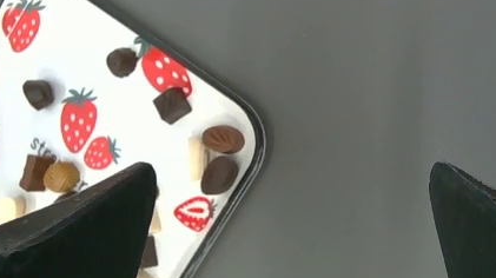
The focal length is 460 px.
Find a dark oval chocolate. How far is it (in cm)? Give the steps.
Position in the image: (220, 174)
Edges: (209, 193), (229, 158)
Size in the image = √((229 − 209)² + (193 − 158)²) = 40 px
Real size ≈ 3.5 cm
Depth = focal length × real size ÷ size in the image = 460 × 3.5 ÷ 40 = 40.2 cm
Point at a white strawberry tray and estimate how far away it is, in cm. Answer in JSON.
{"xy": [50, 34], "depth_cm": 48.5}
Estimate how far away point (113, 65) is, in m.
0.446
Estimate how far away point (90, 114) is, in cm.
45.6
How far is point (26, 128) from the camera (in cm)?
47.9
